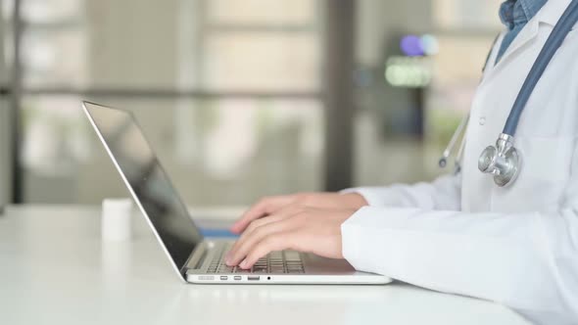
Figure out the length of the white cylindrical container. Tell me briefly. Answer: It's about 5.6 centimeters long.
Give me the width of the white cylindrical container, please. Tell me briefly. Answer: 3.8 centimeters or so.
How much jaw opening does the stethoscope chest piece require? Tell me briefly. Answer: I'd say 4.6 centimeters.
How far are the laptop keyboard @ (262, 264) and the silver laptop lid @ (147, 180) from each other? Tell me briefly. Answer: Estimated: 18.0 centimeters.
Let me know the depth of the stethoscope chest piece. Tell me briefly. Answer: That's 111.8 centimeters.
